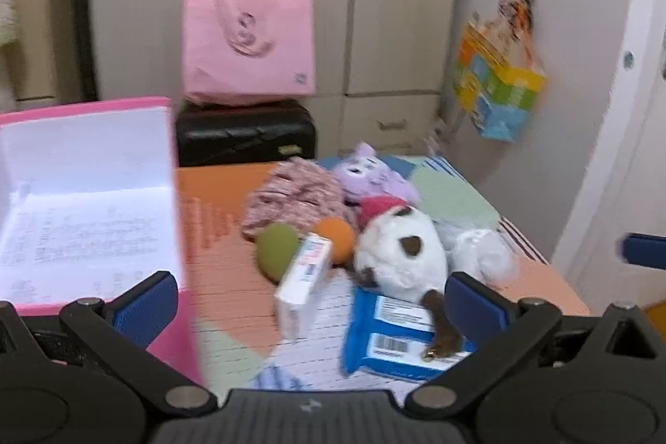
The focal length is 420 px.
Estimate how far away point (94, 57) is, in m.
0.984
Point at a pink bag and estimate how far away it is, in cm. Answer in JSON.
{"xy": [248, 46], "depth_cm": 97.5}
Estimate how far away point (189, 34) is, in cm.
94.3
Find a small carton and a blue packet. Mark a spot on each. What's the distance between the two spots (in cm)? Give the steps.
Small carton: pixel (298, 291), depth ≈ 29.4 cm
Blue packet: pixel (389, 334), depth ≈ 28.5 cm
Offset across the image ≈ 7.3 cm
Depth offset = 29.4 − 28.5 = 0.9 cm
Distance = √(offset across the image² + depth offset²) = √(7.3² + 0.9²) = 7.4 cm
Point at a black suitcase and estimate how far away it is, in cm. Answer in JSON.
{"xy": [279, 130], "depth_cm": 99.4}
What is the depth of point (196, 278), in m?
0.354
